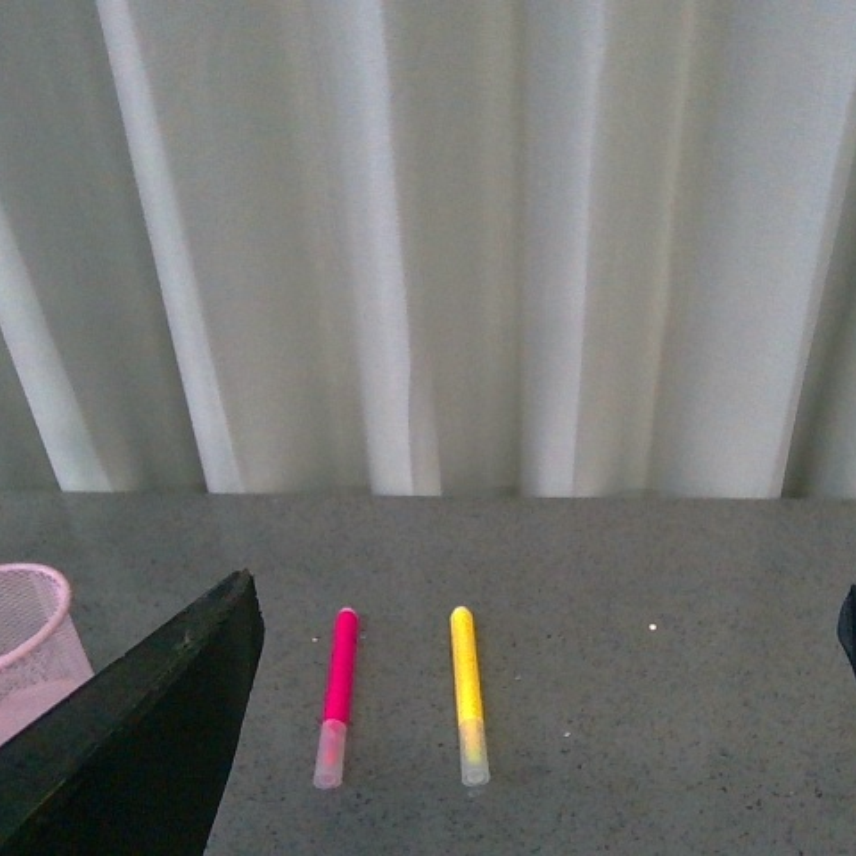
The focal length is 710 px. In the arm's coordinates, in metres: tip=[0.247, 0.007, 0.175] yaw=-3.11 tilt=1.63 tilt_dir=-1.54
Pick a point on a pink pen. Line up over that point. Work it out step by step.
Pink pen: pixel (337, 694)
Where the gripper would land: below the image
Gap right in the image ~ -0.105 m
Gap up in the image ~ 0.236 m
Image right, in the arm's axes = (cos(yaw), sin(yaw)) = (cos(-3.11), sin(-3.11)) = (-1.000, -0.032)
Image up, in the arm's axes = (-sin(yaw), cos(yaw)) = (0.032, -1.000)
Move = gap right * image right + gap up * image up = -0.105 * (-1.000, -0.032) + 0.236 * (0.032, -1.000) = (0.113, -0.233) m
Goal = tip + move = (0.247, 0.007) + (0.113, -0.233) = (0.360, -0.226) m
Distance to move = sqrt(0.113**2 + (-0.233)**2) = 0.259 m
Lined up already (within 0.02 m)? 0.259 >= 0.02, so no
